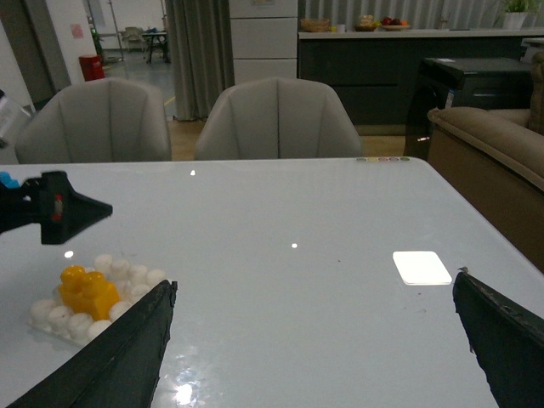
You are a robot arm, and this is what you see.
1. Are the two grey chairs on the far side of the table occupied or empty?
Both empty
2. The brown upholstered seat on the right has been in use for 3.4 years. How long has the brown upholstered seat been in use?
It has been in use for 3.4 years.
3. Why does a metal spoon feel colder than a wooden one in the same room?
Metal conducts heat away from your hand faster than wood does.
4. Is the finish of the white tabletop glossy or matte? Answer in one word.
Glossy
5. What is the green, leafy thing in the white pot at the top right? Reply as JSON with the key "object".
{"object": "plant"}
6. In this image, which is closer: the point at (290, 131) or the point at (331, 229)?
The point at (331, 229).
7. delta depth the sofa near (493, 144) vs the point at (411, 247)?
Roughly 70.5 cm.
